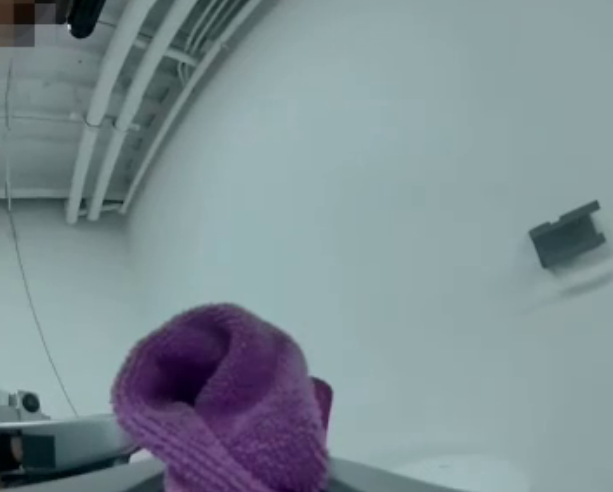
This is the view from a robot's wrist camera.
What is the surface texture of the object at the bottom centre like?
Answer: It looks fuzzy and looped like terry cloth, with ribbed lines along its lower part.
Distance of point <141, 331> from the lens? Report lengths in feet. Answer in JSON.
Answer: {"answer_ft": 5.2}
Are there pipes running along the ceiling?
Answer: Yes, several pale pipes run along the ceiling at the upper left.
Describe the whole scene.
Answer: A rolled or folded purple cloth sticks up in the foreground, in front of a large, plain pale wall. Pipes run along the ceiling at the upper left, and a thin cable hangs down on the left side. A dark grey bracket-like object is on the right, and part of some equipment shows at the lower left.
